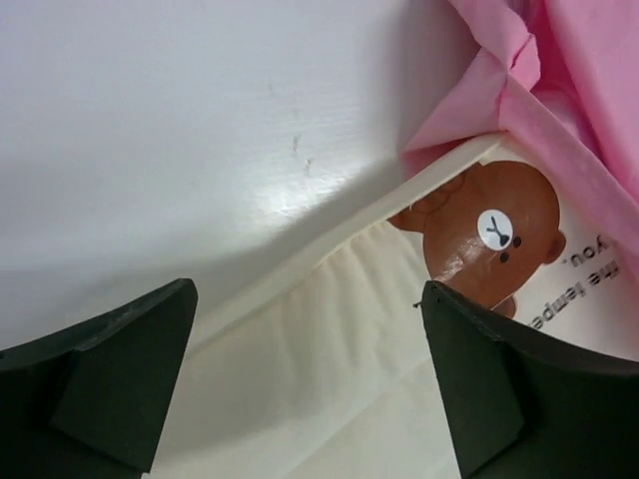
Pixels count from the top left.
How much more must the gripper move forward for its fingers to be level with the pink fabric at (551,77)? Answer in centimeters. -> 16.1
